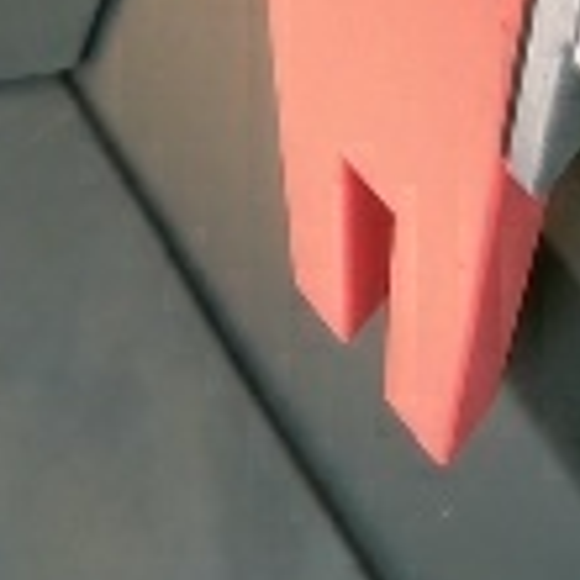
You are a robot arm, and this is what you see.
> Of the point at (377,181) and the point at (187,487), which sits deeper in the scene?
the point at (187,487)
> Can you measure the point at (187,487) to the point at (377,181)?
approx. 25.8 cm
> the depth at the point at (65,234)?
approx. 43.5 cm
> I want to know how far the point at (7,503) is from the camera.
approx. 40.5 cm
> The point at (129,435) — depth?
approx. 40.7 cm
> What distance is the point at (23,218) from the camera at?
approx. 43.9 cm
